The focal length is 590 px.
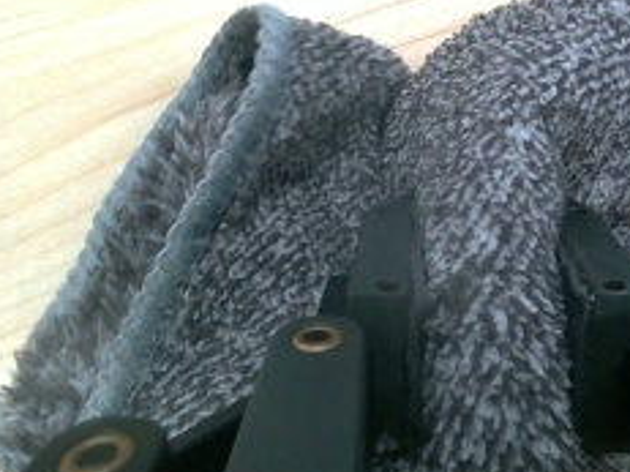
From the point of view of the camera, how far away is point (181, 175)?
3.97 inches

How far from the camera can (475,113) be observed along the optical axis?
0.076 metres

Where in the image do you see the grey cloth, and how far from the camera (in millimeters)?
[497,154], 71 millimeters

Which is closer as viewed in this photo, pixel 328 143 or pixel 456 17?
pixel 328 143

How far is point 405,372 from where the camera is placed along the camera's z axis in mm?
65

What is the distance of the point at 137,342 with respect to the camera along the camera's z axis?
94 mm

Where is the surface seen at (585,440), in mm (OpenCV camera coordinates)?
(32, 24, 66)

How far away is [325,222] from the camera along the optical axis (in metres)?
0.094

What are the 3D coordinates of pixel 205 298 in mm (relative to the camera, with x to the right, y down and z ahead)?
(-16, 9, 93)

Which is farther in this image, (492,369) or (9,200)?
(9,200)

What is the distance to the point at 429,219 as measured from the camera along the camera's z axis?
7.4cm

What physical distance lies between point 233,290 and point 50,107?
0.088 metres

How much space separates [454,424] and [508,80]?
0.045 m

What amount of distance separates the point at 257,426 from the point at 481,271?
0.029 metres

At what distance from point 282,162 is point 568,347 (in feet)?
0.166

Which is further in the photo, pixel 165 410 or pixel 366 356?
pixel 165 410

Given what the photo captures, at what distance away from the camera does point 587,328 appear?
0.061 metres

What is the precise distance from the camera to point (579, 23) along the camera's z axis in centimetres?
8.0
